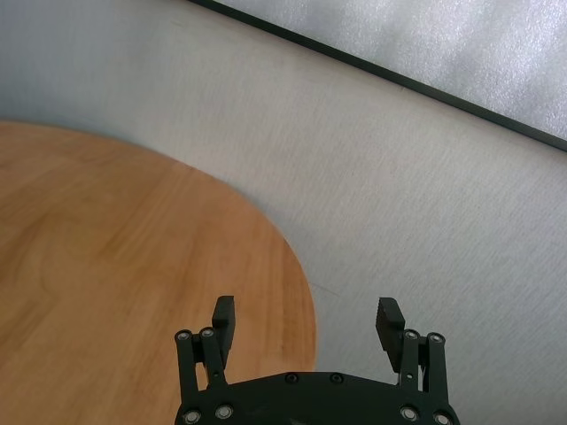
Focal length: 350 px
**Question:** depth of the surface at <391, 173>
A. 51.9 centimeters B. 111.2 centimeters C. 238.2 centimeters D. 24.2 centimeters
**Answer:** A

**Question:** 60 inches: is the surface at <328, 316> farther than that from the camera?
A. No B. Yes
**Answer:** A

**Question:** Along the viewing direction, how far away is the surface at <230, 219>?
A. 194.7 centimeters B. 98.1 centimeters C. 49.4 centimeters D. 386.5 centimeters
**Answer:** C

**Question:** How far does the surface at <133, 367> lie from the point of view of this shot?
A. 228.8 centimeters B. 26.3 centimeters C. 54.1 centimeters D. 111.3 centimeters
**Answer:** B

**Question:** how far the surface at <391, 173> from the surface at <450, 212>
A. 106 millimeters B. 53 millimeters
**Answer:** A

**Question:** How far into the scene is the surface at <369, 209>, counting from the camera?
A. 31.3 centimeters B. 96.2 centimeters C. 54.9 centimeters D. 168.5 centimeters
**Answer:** C

